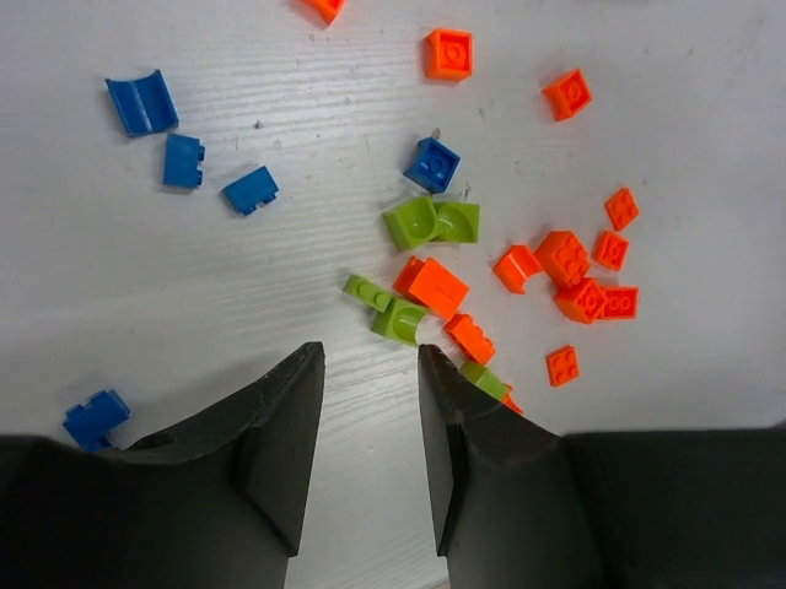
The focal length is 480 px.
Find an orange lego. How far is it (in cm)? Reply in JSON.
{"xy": [569, 95], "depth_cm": 20.8}
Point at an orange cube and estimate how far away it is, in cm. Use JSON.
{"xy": [582, 303], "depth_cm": 22.2}
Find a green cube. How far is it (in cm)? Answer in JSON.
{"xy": [397, 324], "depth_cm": 18.6}
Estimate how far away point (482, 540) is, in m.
0.064
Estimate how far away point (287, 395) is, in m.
0.100
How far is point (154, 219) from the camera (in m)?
0.156
